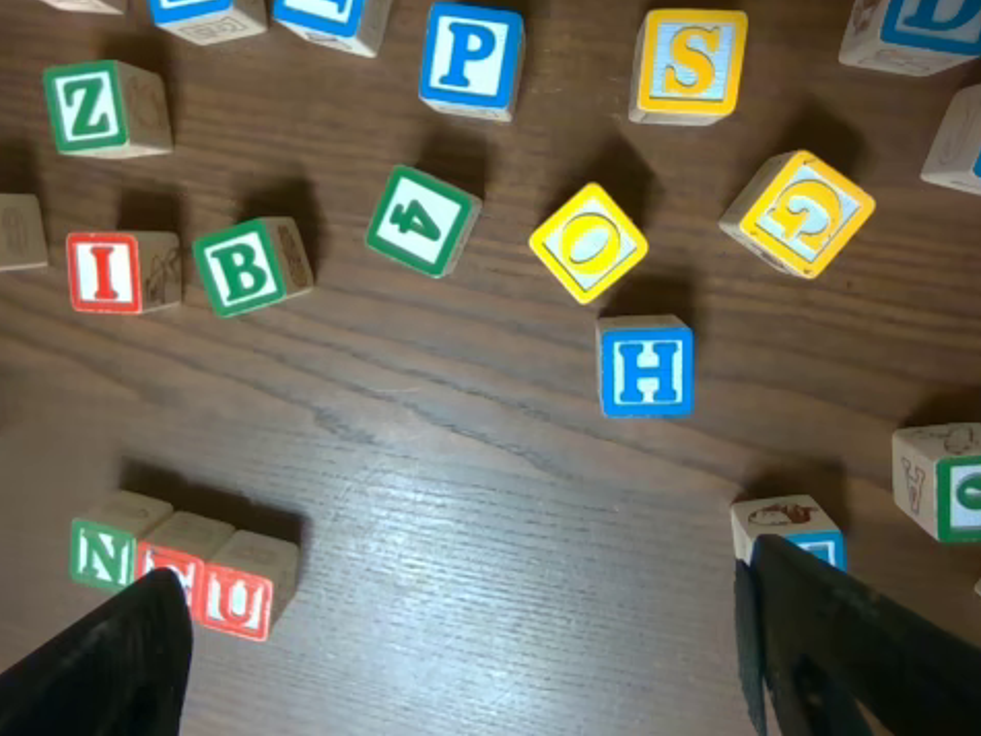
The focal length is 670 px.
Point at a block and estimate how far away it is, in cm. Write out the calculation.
Location: (477, 34)
Opposite edges: (425, 55), (519, 68)
Apparent span = sqrt((519 - 425)^2 + (68 - 55)^2) = 95 px
True span: about 3.1 cm
Depth = focal length * true span / apparent span = 670 * 3.1 / 95 = 21.9 cm
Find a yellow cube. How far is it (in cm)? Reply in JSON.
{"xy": [796, 213], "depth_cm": 20.9}
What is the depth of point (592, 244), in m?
0.221
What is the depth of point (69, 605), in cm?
32.7
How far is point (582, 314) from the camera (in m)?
0.256
